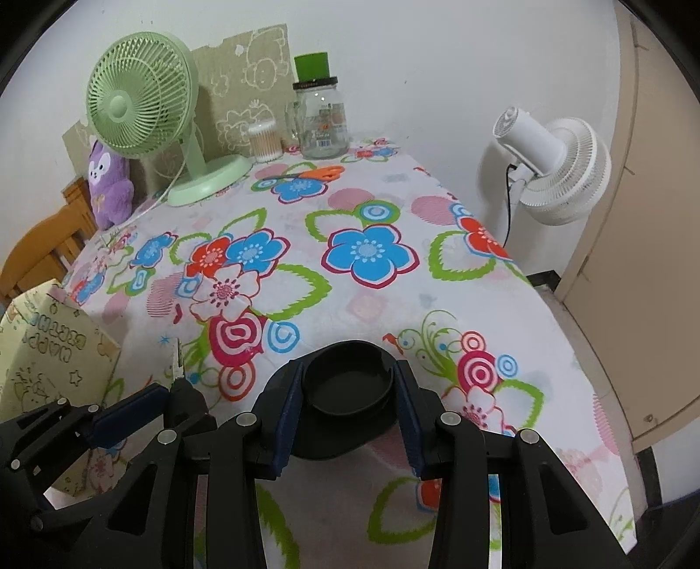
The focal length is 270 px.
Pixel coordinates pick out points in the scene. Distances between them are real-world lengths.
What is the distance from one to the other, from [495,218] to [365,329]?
0.758m

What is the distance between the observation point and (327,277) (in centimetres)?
21.3

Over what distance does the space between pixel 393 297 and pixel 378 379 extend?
0.087 metres

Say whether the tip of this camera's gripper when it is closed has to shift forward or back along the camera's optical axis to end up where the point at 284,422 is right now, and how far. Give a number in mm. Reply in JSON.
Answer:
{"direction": "back", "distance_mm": 51}

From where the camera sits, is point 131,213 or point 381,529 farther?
point 131,213

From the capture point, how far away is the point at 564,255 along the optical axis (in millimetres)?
927

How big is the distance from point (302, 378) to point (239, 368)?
7.9 centimetres

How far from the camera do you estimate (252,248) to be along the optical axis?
25.4 cm

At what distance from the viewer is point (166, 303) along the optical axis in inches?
8.54

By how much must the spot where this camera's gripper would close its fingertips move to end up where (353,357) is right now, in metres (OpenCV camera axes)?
(0.001, -0.010, -0.007)

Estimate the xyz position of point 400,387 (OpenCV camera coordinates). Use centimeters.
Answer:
(2.0, 3.3, 9.8)

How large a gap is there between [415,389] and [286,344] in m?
0.105

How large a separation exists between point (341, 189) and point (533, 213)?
457 millimetres

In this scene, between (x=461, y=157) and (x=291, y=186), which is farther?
(x=461, y=157)

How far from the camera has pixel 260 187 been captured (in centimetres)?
35.7

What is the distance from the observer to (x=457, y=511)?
0.042 m

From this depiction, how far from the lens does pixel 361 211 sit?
0.275 metres

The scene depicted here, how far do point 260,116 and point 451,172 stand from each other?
475mm

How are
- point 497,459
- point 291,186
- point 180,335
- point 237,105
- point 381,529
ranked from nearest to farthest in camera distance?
point 497,459 < point 381,529 < point 180,335 < point 291,186 < point 237,105

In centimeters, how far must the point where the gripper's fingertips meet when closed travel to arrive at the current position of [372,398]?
2.4

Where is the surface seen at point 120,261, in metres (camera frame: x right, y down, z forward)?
(-0.336, -0.057, 0.291)

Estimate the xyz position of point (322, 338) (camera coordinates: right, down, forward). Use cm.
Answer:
(-1.6, 2.5, 17.6)

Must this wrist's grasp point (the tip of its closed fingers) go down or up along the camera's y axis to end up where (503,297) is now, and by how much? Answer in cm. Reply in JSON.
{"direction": "up", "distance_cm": 3.8}

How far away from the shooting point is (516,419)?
12.2cm

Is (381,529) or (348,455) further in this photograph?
(348,455)

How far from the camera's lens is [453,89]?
434mm

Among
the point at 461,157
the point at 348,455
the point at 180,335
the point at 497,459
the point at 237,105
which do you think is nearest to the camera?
the point at 497,459
